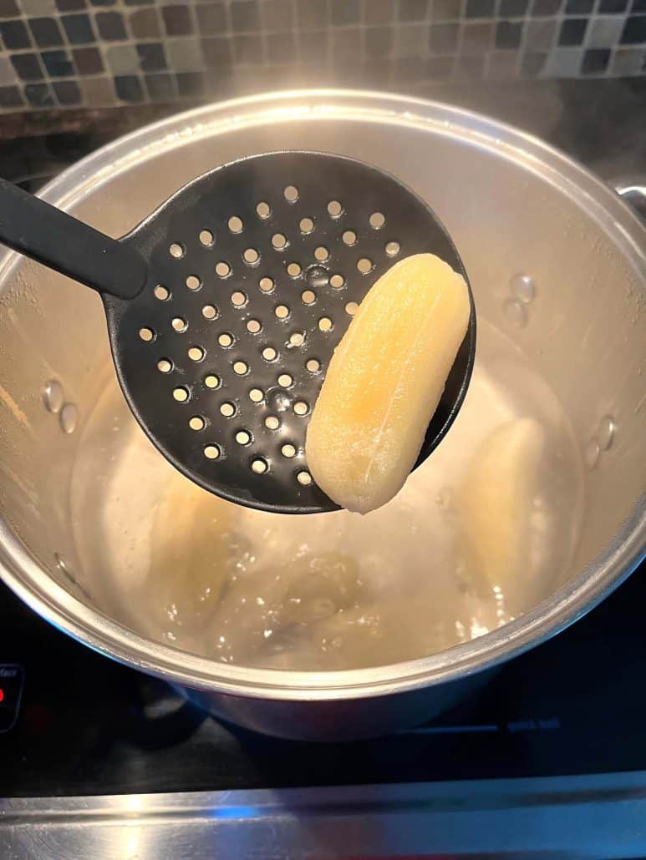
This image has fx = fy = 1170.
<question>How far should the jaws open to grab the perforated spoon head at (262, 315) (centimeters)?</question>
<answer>~10.8cm</answer>
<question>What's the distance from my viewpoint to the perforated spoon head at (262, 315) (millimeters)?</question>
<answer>~361mm</answer>
